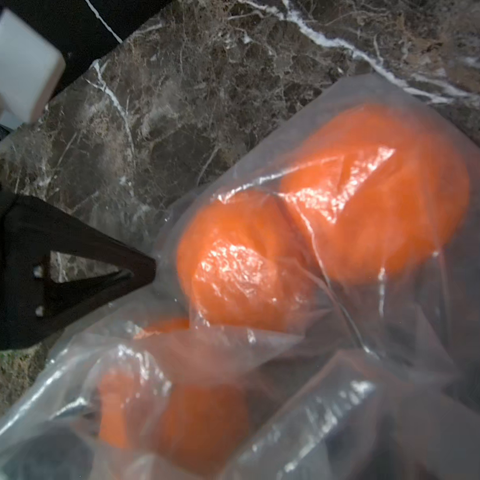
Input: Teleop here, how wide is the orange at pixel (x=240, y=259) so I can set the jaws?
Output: 6.6 cm
